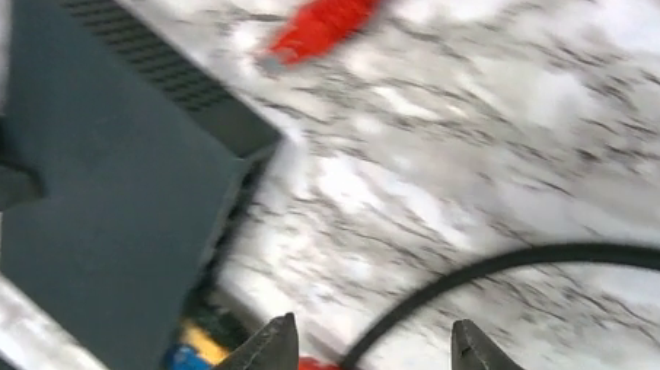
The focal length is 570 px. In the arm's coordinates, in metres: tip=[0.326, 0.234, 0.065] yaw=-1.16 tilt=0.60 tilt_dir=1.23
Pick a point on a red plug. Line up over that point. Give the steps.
Red plug: pixel (328, 19)
Where the gripper would land: (445, 255)
Offset right in the image ≈ -0.029 m
Offset up in the image ≈ 0.073 m
Image right, in the arm's axes = (cos(yaw), sin(yaw)) = (cos(-1.16), sin(-1.16)) = (0.399, -0.917)
Image up, in the arm's axes = (-sin(yaw), cos(yaw)) = (0.917, 0.399)
Move = offset right · image right + offset up · image up = -0.029 · (0.399, -0.917) + 0.073 · (0.917, 0.399) = (0.055, 0.056) m
Target = tip + move = (0.326, 0.234) + (0.055, 0.056) = (0.381, 0.290) m
Length of the move = √(0.055² + 0.056²) = 0.078 m
Lined up before the move (within 0.02 m)? 0.078 ≥ 0.02, so no
